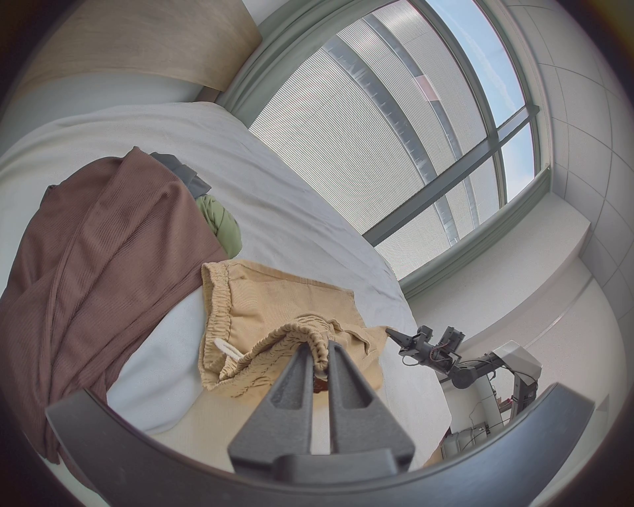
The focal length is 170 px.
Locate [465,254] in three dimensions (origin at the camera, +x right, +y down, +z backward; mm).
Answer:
(1712, 14, -1574)

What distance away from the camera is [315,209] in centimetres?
85.9

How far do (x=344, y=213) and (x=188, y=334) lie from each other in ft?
4.74

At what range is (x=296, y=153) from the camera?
1101mm

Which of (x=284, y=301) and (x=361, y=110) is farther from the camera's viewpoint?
(x=361, y=110)

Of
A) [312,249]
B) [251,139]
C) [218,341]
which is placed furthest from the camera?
[251,139]

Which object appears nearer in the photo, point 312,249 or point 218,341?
point 218,341

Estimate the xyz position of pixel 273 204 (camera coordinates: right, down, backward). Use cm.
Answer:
(-13.9, -15.9, -53.2)

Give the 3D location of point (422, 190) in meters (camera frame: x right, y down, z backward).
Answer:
(0.957, -0.571, -1.341)

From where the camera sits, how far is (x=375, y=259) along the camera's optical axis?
1.27 meters

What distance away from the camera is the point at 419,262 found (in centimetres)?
173.2

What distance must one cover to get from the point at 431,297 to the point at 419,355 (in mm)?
1829

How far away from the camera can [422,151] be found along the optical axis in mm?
1124

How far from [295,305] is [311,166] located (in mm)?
1117

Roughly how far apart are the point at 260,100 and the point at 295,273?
1047 millimetres

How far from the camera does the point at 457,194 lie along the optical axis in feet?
4.15

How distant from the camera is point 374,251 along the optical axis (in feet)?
4.85

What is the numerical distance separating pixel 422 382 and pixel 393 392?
365 millimetres

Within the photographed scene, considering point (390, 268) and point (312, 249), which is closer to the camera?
point (312, 249)

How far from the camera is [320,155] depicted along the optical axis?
1128 mm

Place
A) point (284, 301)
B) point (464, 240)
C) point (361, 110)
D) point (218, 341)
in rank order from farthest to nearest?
point (464, 240), point (361, 110), point (284, 301), point (218, 341)

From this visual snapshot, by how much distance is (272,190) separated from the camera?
1.961 feet

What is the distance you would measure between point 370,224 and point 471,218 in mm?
1158
